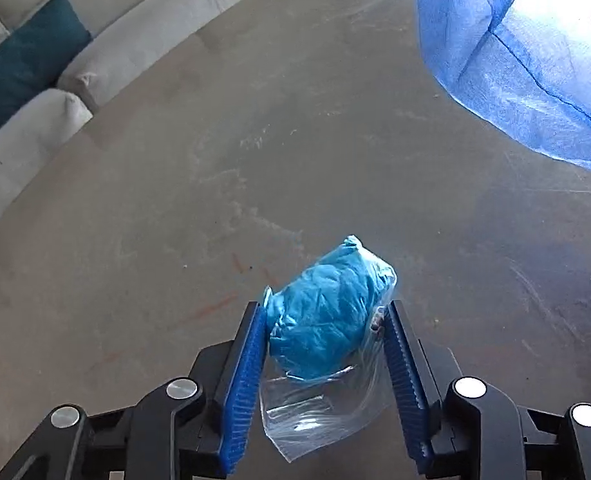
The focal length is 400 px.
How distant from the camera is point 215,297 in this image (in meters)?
0.179

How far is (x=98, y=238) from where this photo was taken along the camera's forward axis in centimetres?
26.0

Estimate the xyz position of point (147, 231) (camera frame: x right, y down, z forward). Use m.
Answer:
(-0.093, -0.004, 0.236)

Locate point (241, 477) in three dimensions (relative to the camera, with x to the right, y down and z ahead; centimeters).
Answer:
(-2.1, 8.5, 12.3)

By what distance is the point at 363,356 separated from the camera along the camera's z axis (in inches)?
4.80

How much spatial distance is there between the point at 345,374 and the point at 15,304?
0.288 metres

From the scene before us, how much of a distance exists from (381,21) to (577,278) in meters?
0.264

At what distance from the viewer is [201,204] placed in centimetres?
22.7

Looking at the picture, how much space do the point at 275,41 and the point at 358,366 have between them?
1.056ft

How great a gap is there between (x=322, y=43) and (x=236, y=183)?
0.161 m

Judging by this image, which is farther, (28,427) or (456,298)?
(28,427)

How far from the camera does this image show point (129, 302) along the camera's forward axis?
0.204m

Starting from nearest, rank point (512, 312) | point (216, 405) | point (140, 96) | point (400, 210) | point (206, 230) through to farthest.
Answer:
point (216, 405), point (512, 312), point (400, 210), point (206, 230), point (140, 96)

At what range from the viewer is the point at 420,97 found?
0.206 meters

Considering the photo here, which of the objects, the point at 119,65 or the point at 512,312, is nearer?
the point at 512,312

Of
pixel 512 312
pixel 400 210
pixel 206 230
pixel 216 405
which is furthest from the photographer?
pixel 206 230

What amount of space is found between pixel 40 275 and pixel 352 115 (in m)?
0.266

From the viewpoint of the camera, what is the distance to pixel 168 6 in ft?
3.195

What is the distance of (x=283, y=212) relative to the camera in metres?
0.194

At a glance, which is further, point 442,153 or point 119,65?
point 119,65

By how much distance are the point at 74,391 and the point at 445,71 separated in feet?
0.749

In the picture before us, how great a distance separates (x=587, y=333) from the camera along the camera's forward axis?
0.333 ft

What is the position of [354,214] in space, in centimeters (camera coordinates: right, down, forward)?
(2.6, -1.1, 17.5)
